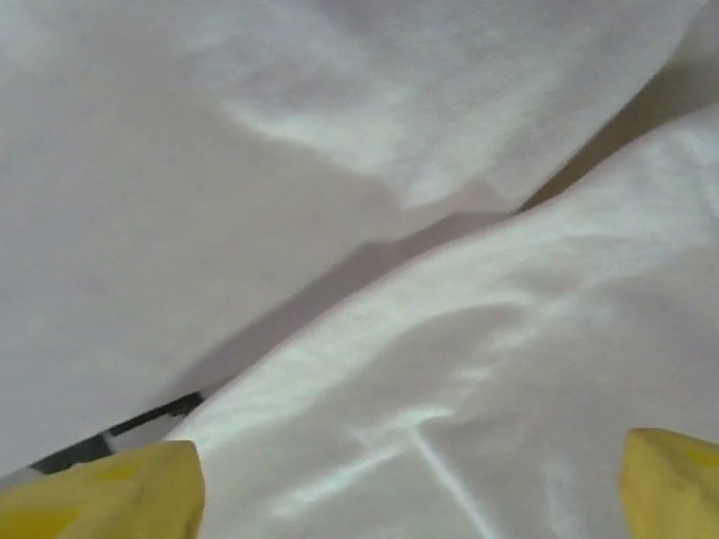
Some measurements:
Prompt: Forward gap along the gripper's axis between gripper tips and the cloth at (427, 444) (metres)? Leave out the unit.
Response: 0.066

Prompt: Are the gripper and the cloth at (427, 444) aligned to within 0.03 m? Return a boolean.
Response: false

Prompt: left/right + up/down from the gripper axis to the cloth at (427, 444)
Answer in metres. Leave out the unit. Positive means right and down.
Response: [0.007, 0.061]

